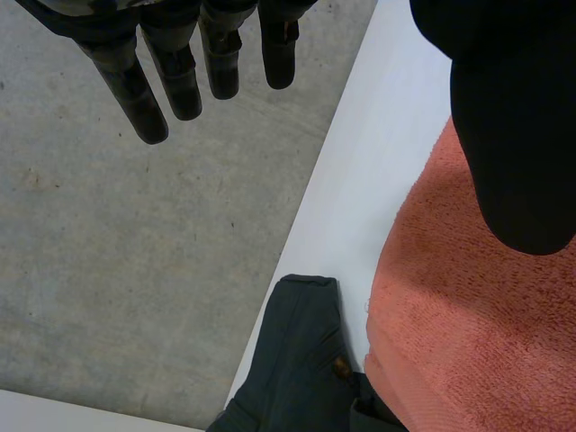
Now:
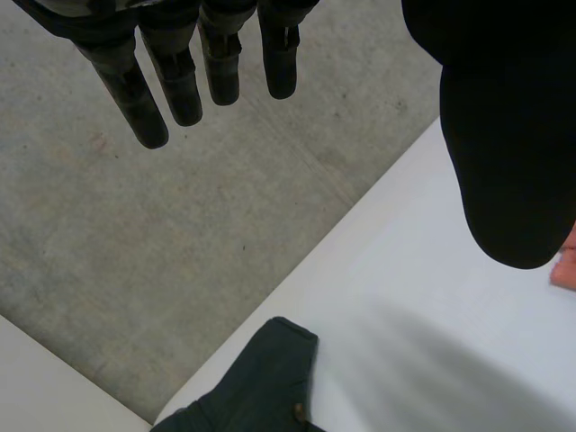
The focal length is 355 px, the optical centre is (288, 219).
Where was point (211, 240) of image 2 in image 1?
[195, 231]
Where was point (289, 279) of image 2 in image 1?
[291, 236]
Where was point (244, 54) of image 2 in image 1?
hidden
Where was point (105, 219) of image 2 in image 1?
[77, 254]
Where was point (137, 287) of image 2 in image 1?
[142, 308]
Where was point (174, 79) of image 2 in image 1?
on the gripper
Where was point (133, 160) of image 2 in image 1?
[77, 182]
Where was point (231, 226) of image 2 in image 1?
[209, 207]
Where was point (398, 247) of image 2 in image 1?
[384, 147]
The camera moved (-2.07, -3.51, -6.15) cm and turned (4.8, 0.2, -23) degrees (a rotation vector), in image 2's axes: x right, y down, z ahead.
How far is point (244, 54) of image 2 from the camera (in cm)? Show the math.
Same point in image 1: hidden, so can't triangulate
Depth by eye ≈ 64.0 cm
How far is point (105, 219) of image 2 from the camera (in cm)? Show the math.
Same point in image 1: (77, 254)
Lens distortion: small
Without the rotation = (77, 254) rotated by (-4.8, -0.2, 23) degrees = (72, 197)
Parallax in x = 72 - 105 = -33 px
Pixels from centre = 72 - 288 = -216 px
Depth = (focal length * move right - pixels from centre * move ahead) / parallax = (355 * (-2.07) - (-216) * (-6.15)) / (-33) = (-734.85 - 1328.4) / (-33) = -2063.25 / (-33) = 62.5 cm
